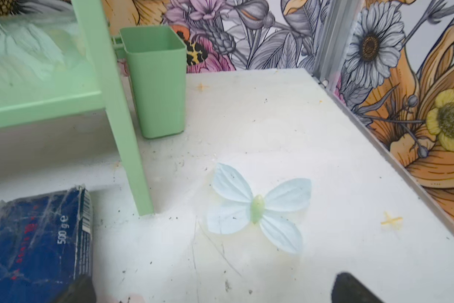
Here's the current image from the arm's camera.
What direction, left or right, puts the gripper in line with the Barilla box seen at <32, 256>?
Answer:
left
How far should the end effector advance along its axis to be level with the Barilla box seen at <32, 256>? I need it in centimetres. A rough figure will do. Write numbers in words.
Answer:
five centimetres
